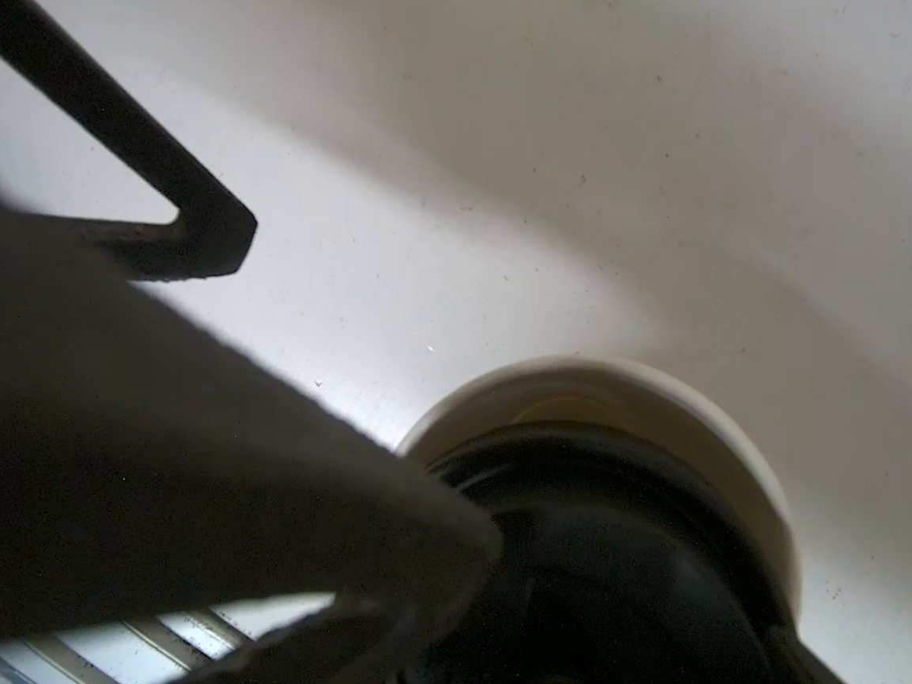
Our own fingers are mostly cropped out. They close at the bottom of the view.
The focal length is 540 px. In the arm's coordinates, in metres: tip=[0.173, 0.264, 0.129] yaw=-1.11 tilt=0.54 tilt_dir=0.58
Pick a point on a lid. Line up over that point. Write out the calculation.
Lid: pixel (611, 593)
Going straight down, the gripper lands at: (520, 660)
Error right in the image ≈ 0.015 m
Error up in the image ≈ 0.015 m
Image right, in the arm's axes = (cos(yaw), sin(yaw)) = (cos(-1.11), sin(-1.11)) = (0.445, -0.896)
Image up, in the arm's axes = (-sin(yaw), cos(yaw)) = (0.896, 0.445)
Move = error right × image right + error up × image up = 0.015 × (0.445, -0.896) + 0.015 × (0.896, 0.445) = (0.020, -0.007) m
Target = tip + move = (0.173, 0.264) + (0.020, -0.007) = (0.193, 0.257) m
Distance to move = √(0.020² + (-0.007)²) = 0.021 m
Lined up to begin with (within 0.02 m)? 0.021 ≥ 0.02, so no
